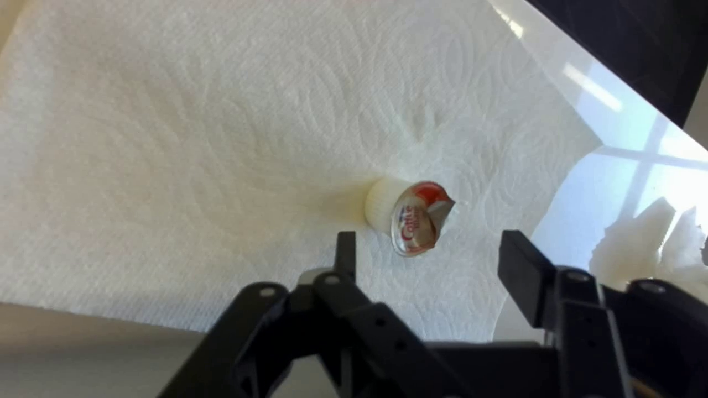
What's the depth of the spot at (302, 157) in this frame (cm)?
16.3

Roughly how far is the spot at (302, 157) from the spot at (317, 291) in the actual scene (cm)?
6.4

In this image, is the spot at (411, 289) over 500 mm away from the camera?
Nope.

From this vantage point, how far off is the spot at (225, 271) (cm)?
15.6

